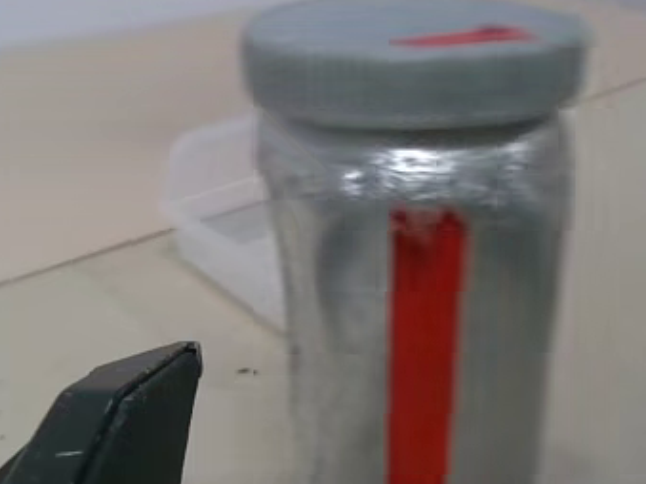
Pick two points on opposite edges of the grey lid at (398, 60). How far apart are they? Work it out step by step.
Actual size ≈ 4.5 cm
Edges: (242, 60), (584, 60)
Size in the image = 584 − 242 = 342 px
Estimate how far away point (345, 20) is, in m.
0.10
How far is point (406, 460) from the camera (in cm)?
11.8
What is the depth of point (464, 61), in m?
0.09
